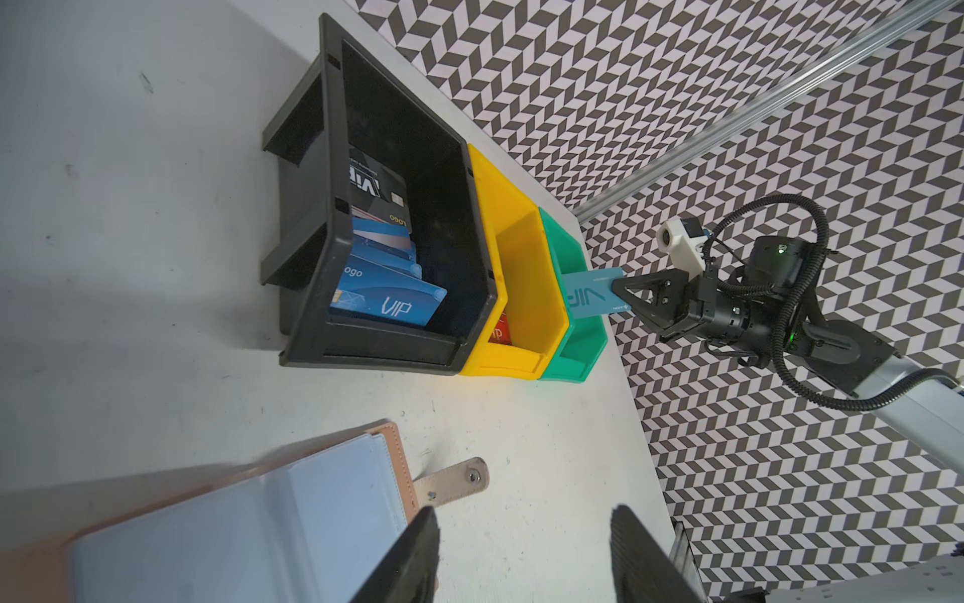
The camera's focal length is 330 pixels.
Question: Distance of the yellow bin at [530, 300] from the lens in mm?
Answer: Looks like 373 millimeters.

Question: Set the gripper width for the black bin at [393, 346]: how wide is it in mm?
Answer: About 133 millimeters across.

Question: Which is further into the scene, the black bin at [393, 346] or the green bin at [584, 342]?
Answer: The green bin, by depth.

